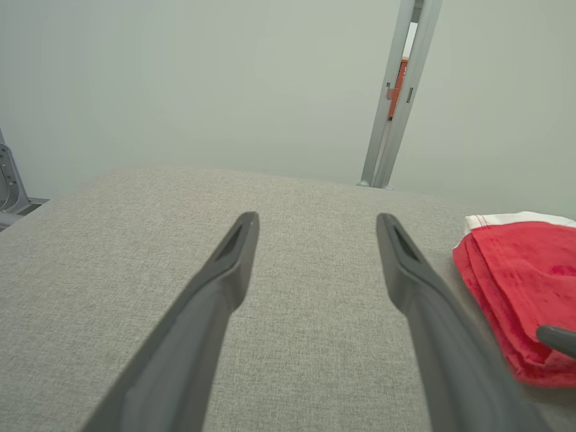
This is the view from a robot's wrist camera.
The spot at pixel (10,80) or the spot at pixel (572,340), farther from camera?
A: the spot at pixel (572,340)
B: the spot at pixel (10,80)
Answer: B
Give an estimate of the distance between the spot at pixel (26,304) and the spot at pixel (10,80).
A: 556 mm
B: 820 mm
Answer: B
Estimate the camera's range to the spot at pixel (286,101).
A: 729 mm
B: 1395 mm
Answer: A
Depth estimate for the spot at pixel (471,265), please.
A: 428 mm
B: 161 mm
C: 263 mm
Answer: C
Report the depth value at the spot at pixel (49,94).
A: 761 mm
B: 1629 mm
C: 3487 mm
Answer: A
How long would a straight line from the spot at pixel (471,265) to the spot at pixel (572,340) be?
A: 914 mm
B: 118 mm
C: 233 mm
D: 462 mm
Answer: B
